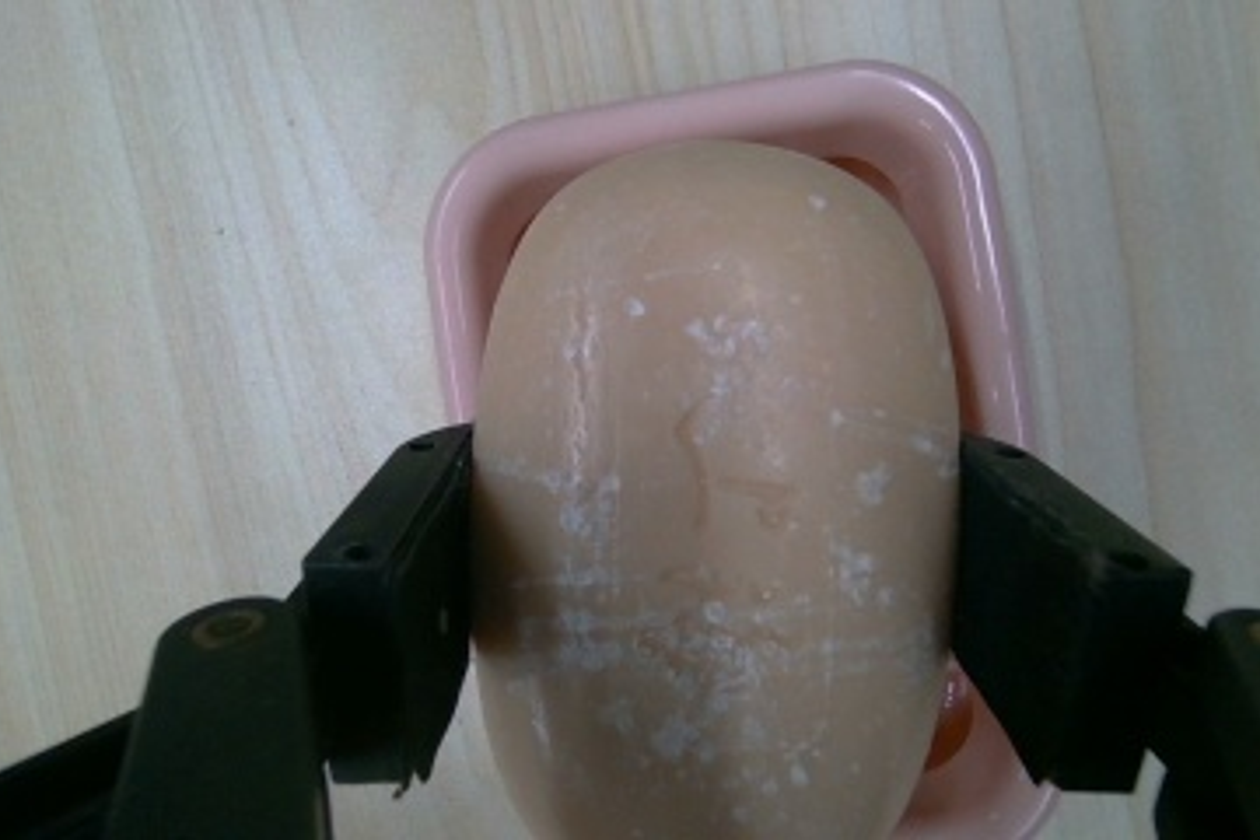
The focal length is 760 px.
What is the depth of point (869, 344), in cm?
7.5
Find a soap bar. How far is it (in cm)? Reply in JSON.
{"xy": [715, 498], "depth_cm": 7.1}
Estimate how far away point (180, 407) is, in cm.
15.4
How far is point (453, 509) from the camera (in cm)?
8.0
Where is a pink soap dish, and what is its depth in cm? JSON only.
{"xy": [862, 113], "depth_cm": 11.1}
